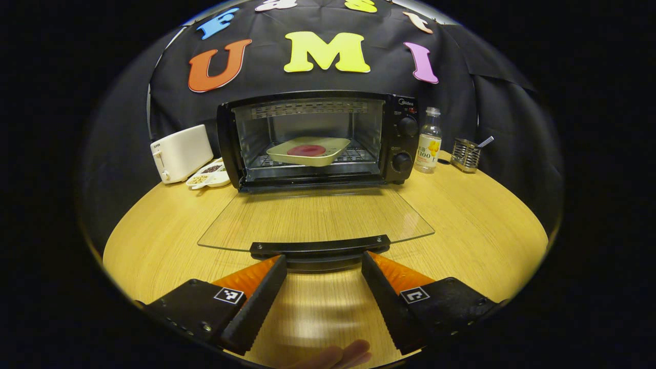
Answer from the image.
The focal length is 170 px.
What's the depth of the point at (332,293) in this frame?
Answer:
Around 0.127 m
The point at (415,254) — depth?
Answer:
Around 0.160 m
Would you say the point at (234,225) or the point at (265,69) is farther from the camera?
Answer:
The point at (265,69)
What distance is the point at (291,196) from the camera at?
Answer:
Around 0.294 m
